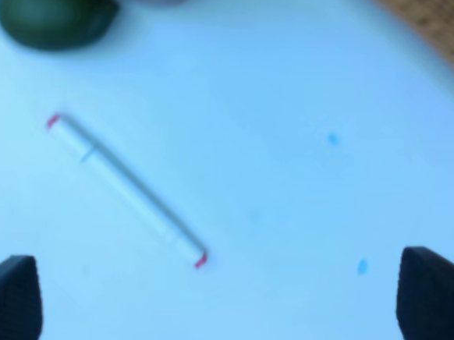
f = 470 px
### to avoid bumping into the white marker at pixel (127, 190), should the gripper go left or right?
1: left 2: right
2: right

### right or left: gripper position relative to the green round fruit at pixel (57, 9) in the photo?
1: left 2: right
2: right

### To get to the green round fruit at pixel (57, 9), does the white marker at pixel (127, 190) need to travel up or down in the frame?
1: up 2: down
1: up

